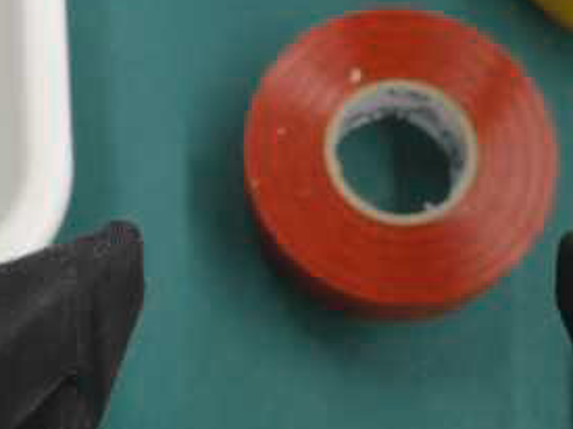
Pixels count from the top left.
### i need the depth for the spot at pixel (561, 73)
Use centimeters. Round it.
34 cm

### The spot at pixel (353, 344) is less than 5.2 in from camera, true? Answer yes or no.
no

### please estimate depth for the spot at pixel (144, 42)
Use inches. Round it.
13 in

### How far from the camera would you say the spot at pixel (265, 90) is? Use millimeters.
310 mm

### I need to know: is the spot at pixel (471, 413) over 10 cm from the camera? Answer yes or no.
yes

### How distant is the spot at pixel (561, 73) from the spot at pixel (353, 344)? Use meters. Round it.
0.09 m

